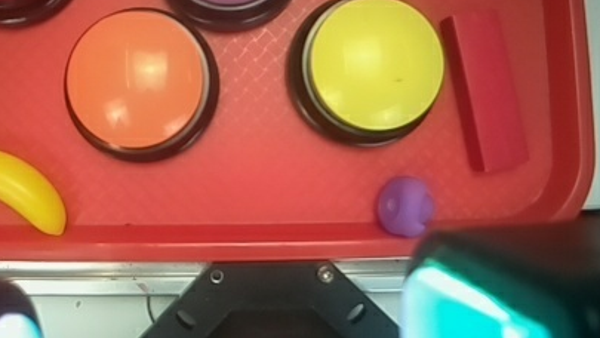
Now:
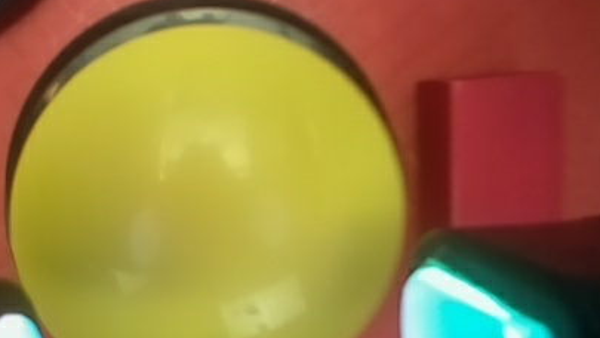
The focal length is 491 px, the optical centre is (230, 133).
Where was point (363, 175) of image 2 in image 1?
[422, 41]
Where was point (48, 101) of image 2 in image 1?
[312, 29]
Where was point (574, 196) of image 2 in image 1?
[519, 67]
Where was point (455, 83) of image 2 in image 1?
[451, 16]
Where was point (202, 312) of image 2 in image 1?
[375, 90]
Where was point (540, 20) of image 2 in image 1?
out of view
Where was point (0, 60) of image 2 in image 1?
[270, 30]
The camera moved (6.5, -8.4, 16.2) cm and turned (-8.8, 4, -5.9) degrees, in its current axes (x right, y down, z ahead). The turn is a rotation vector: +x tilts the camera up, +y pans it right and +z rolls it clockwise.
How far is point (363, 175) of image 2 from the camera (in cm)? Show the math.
Same point in image 1: (422, 41)
Lens distortion: small
Corrected for the turn = (422, 41) rotated by (8.8, -4, 5.9) degrees = (402, -17)
Parallax in y = -17 - 175 = -192 px
Pixels from centre = -17 - 133 = -150 px
Depth = (focal length · move down - pixels from centre · move ahead) / parallax = (491 · (-8.4) - (-150) · 16.2) / (-192) = (-4124.4 - (-2430)) / (-192) = -1694.4 / (-192) = 8.8 cm
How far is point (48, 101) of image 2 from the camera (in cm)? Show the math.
Same point in image 1: (312, 29)
Lens distortion: small
Corrected for the turn = (312, 29) rotated by (8.8, -4, 5.9) degrees = (294, -44)
Parallax in x = 294 - 48 = 246 px
Pixels from centre = 294 - 230 = 64 px
Depth = (focal length · move right - pixels from centre · move ahead) / parallax = (491 · 6.5 - 64 · 16.2) / 246 = (3191.5 - 1036.8) / 246 = 2154.7 / 246 = 8.8 cm
